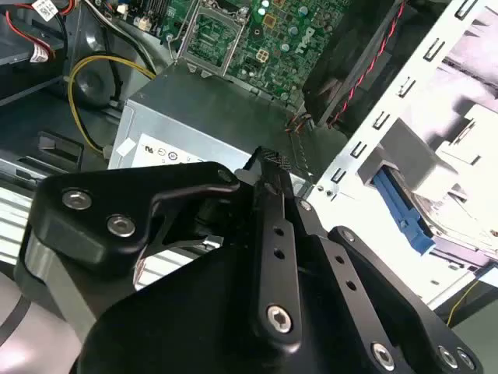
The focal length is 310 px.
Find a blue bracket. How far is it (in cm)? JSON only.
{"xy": [407, 216], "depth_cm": 28.3}
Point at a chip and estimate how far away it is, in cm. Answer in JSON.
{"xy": [270, 19], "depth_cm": 29.2}
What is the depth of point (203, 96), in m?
0.26
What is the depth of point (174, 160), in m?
0.22
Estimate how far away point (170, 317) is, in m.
0.06
